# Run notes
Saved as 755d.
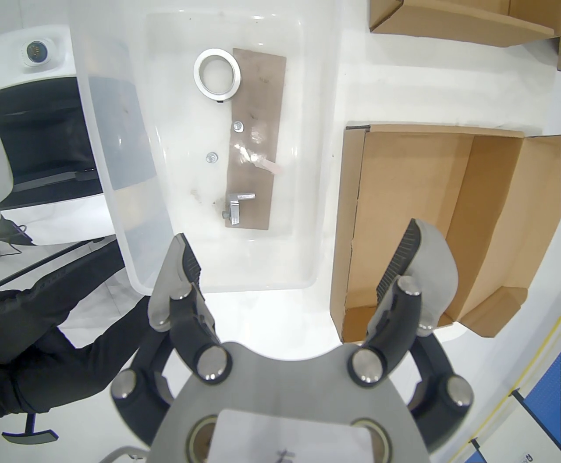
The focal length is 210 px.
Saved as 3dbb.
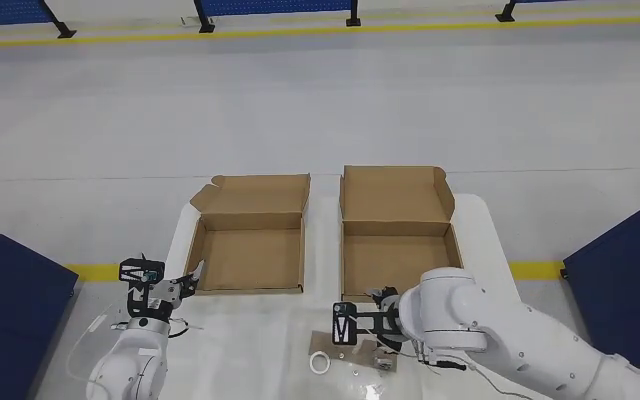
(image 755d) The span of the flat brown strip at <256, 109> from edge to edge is 5.9 centimetres.
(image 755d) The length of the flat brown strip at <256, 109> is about 21.5 centimetres.
